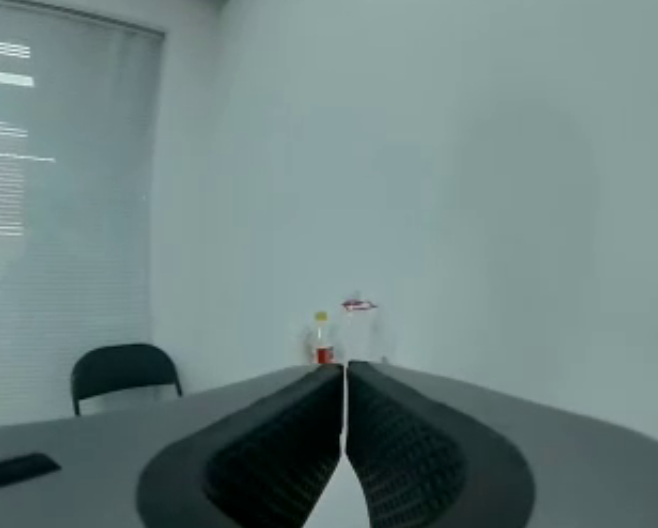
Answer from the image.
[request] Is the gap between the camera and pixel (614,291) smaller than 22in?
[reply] Yes
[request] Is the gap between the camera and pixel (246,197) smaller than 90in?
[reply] Yes
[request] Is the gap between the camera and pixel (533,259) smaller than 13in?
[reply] No
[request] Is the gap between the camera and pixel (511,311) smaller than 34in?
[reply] Yes
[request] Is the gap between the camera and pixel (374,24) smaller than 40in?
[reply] Yes
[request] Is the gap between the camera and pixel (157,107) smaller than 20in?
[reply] No
